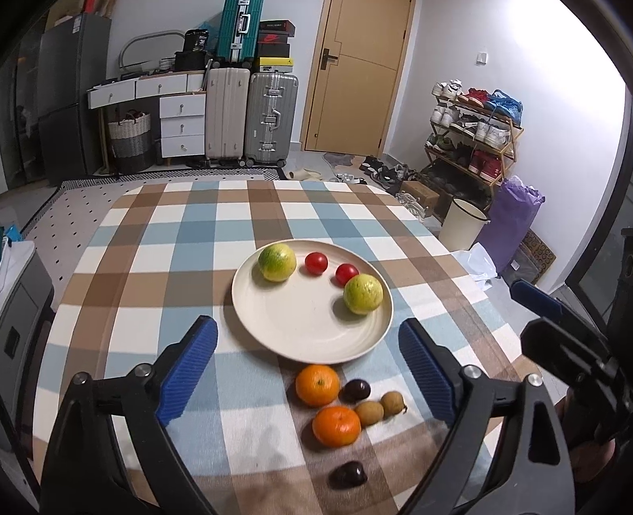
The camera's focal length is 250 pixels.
Q: What distance is pixel <299, 424> from the camera at?
1. 194 millimeters 2. 133 millimeters 3. 283 millimeters 4. 91 millimeters
A: 1.
Q: Between pixel <227, 128> and pixel <151, 175>, how far is it?
1. 658 millimeters 2. 1357 millimeters
A: 1.
Q: distance camera pixel <151, 175>
1. 704 millimeters 2. 1454 millimeters
A: 2.
Q: farther from camera: pixel <210, 327> or pixel <253, 105>?
1. pixel <253, 105> 2. pixel <210, 327>
A: 1.
Q: For this image, determine the depth of pixel <178, 350>.
1. 80 millimeters 2. 165 millimeters
A: 1.
Q: I need to know which is nearer the camera, pixel <227, 128> or pixel <497, 350>.
1. pixel <497, 350> 2. pixel <227, 128>
A: 1.
